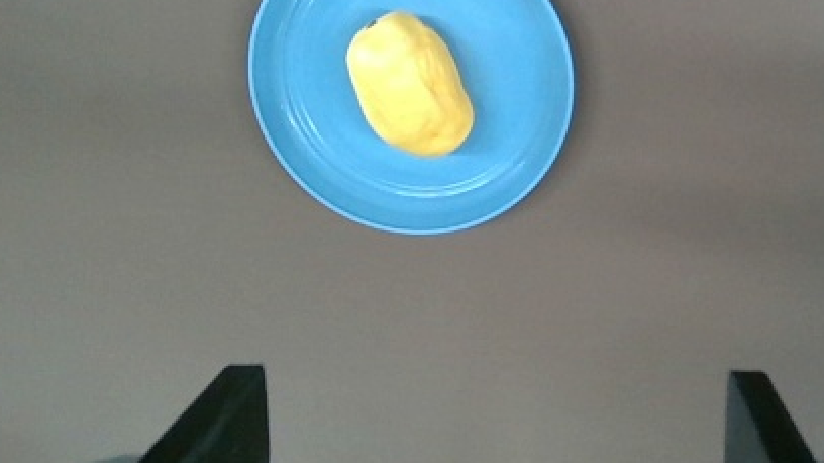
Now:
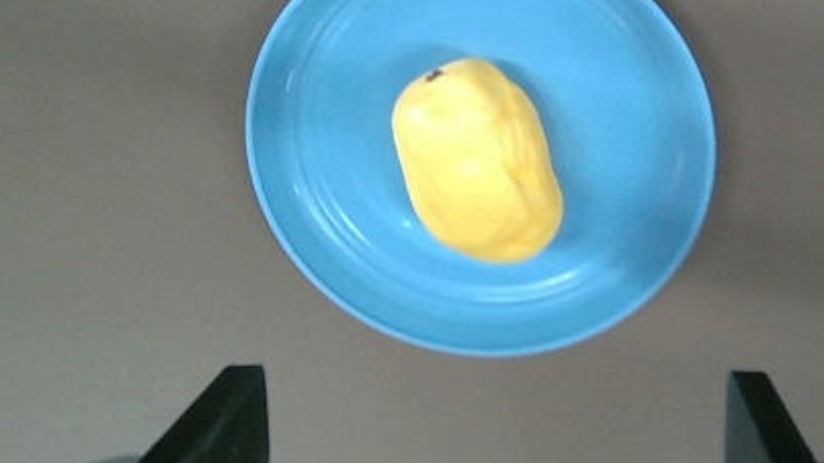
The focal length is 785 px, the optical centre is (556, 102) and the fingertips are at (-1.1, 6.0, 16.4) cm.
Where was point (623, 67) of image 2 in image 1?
[507, 16]
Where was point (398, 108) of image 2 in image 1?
[350, 49]
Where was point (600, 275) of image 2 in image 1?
[505, 171]
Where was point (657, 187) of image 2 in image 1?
[539, 102]
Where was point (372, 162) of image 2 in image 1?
[337, 97]
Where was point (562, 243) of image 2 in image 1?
[477, 148]
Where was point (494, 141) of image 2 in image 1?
[413, 62]
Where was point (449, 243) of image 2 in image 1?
[390, 141]
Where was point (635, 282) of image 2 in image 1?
[529, 172]
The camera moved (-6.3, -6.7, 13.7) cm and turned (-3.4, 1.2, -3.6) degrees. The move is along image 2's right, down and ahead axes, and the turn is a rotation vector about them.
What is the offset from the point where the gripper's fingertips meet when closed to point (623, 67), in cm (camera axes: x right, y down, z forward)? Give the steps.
Same point in image 1: (507, 16)
Lens distortion: small
With the camera's turn undone = (507, 16) rotated by (3.4, -1.2, 3.6) degrees = (497, -35)
Disparity in x = 497 - 623 = -126 px
Pixels from centre = 497 - 556 = -59 px
Depth = (focal length * move right - pixels from centre * move ahead) / disparity = (785 * (-6.3) - (-59) * 13.7) / (-126) = (-4945.5 - (-808.3)) / (-126) = -4137.2 / (-126) = 32.8 cm
Right of the camera = (x - centre x) * depth / focal length = (623 - 556) * 32.8 / 785 = 2.8 cm
Down from the camera = (y - centre y) * depth / focal length = (67 - 102) * 32.8 / 785 = -1.5 cm
Offset = (right, down, depth) - fingertips = (2.8, -1.5, 32.8) - (-1.1, 6.0, 16.4) = (3.9, -7.5, 16.4) cm
Would the fingertips close on that exact spot? no
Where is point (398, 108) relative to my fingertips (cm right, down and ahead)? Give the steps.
Same point in image 1: (350, 49)
Lens distortion: small
With the camera's turn undone = (350, 49) rotated by (3.4, -1.2, 3.6) degrees = (336, -12)
Disparity in y = -12 - 108 = -120 px
Pixels from centre = -12 - 102 = -114 px
Depth = (focal length * move down - pixels from centre * move ahead) / disparity = (785 * (-6.7) - (-114) * 13.7) / (-120) = (-5259.5 - (-1561.8)) / (-120) = -3697.7 / (-120) = 30.8 cm
Right of the camera = (x - centre x) * depth / focal length = (398 - 556) * 30.8 / 785 = -6.2 cm
Down from the camera = (y - centre y) * depth / focal length = (108 - 102) * 30.8 / 785 = 0.2 cm
Offset = (right, down, depth) - fingertips = (-6.2, 0.2, 30.8) - (-1.1, 6.0, 16.4) = (-5.1, -5.8, 14.4) cm
Would the fingertips close on that exact spot? no
